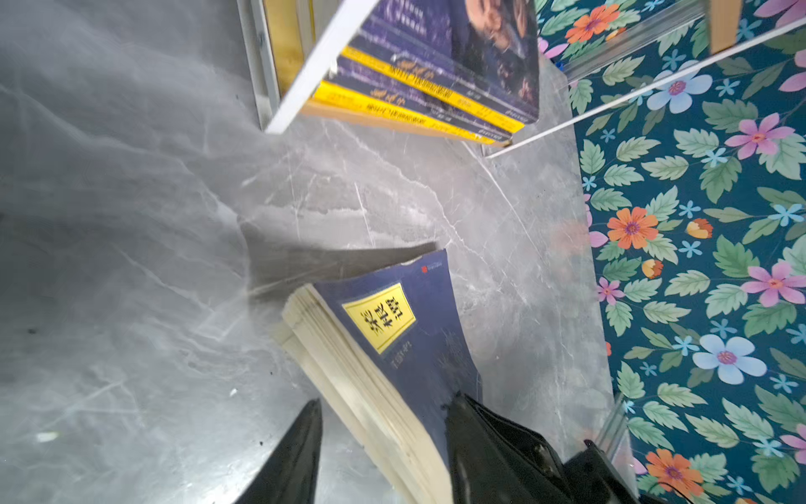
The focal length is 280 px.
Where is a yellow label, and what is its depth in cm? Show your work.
Position in the image: (382, 313)
Edges: (371, 295), (392, 342)
Apparent size = √((392 - 371)² + (342 - 295)²) = 51 px
Actual size ≈ 3.1 cm
Depth = focal length × actual size / apparent size = 280 × 3.1 / 51 = 17.0 cm
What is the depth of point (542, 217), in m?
0.48
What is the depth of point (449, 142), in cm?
32.4
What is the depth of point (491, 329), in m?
0.34
